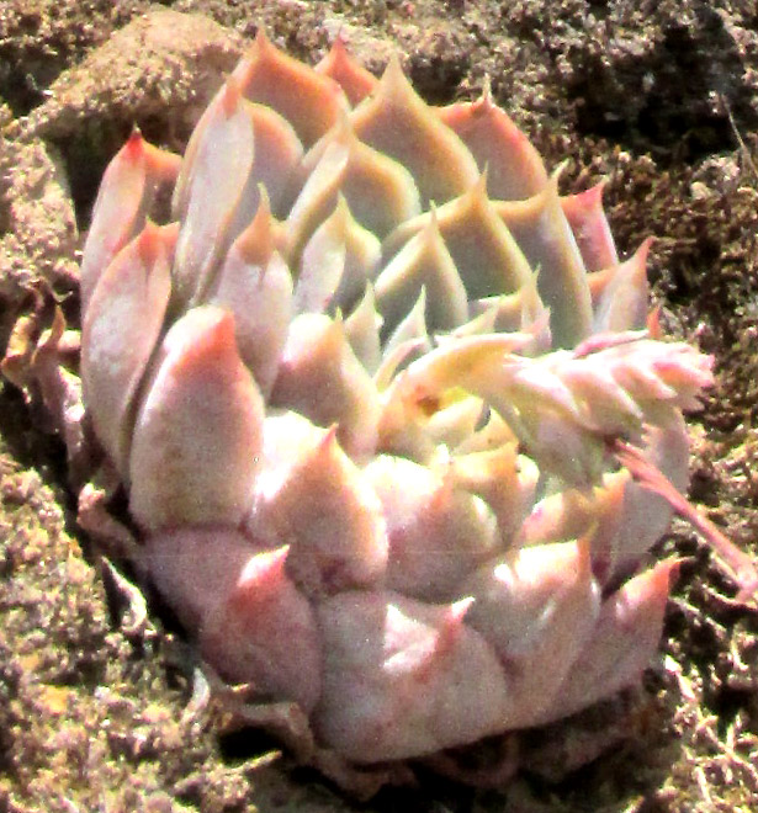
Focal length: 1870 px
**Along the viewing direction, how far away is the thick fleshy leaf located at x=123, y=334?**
24.8cm, roughly.

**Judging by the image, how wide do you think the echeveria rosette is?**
Something like 9.6cm.

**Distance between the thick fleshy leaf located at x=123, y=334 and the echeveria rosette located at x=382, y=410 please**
3.6cm or so.

